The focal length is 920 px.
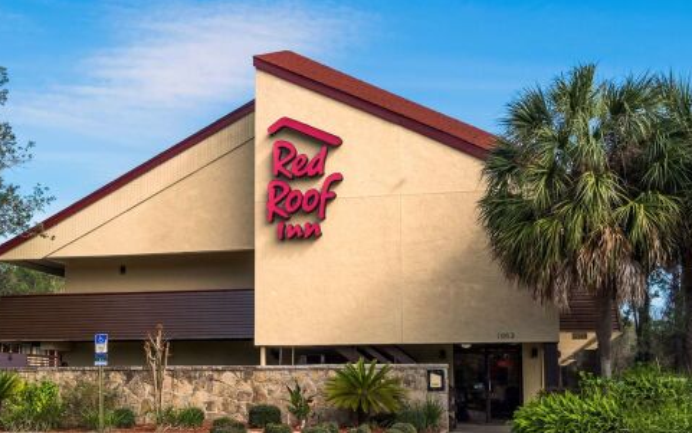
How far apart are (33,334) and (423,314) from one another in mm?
13019

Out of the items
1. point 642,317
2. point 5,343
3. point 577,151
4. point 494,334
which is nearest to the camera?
point 577,151

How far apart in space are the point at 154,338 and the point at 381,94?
34.6 feet

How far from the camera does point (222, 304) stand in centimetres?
2827

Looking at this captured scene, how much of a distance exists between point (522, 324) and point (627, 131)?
6.63 meters

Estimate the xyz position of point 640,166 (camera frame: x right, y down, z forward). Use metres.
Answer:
(6.65, -1.13, 21.06)

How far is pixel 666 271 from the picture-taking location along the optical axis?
22.6m

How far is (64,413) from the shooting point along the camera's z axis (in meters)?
24.2

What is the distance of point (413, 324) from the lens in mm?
26053

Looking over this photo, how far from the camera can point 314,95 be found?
27266 mm

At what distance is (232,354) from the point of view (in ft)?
101

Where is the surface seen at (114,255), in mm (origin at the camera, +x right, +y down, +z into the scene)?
(-7763, 1300, 30556)

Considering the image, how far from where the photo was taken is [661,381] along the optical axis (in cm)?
1921

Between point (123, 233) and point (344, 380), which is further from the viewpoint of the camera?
point (123, 233)

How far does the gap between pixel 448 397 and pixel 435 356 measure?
18.9ft

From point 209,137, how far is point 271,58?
3.52m

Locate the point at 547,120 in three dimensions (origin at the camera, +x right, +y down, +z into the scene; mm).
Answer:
(4681, -2239, 21654)

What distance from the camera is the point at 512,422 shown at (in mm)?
19919

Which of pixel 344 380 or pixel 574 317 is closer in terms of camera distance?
pixel 344 380

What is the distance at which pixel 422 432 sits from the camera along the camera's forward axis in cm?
2118

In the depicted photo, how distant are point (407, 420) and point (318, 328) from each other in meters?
6.04

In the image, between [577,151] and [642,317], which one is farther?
[642,317]

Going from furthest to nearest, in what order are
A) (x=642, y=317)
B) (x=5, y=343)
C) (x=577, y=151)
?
(x=642, y=317) → (x=5, y=343) → (x=577, y=151)
